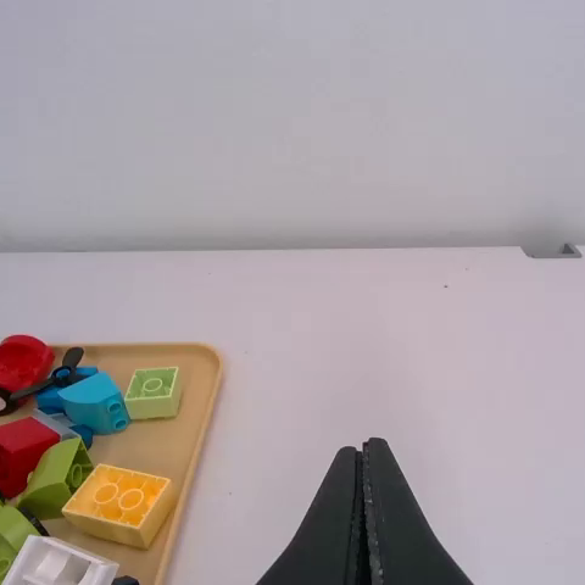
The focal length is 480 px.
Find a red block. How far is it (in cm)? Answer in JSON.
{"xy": [15, 445], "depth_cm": 28.7}
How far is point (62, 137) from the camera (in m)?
0.51
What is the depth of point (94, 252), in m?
0.55
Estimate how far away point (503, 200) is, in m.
0.57
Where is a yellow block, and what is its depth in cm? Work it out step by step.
Position in the image: (121, 505)
Endpoints: (74, 492), (166, 516)
Apparent size = √((166 − 74)² + (516 − 492)²) = 95 px
Real size ≈ 5.2 cm
Distance from the camera = focal length × real size / apparent size = 480 × 5.2 / 95 = 26.3 cm
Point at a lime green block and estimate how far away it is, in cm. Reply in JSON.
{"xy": [152, 395], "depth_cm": 33.1}
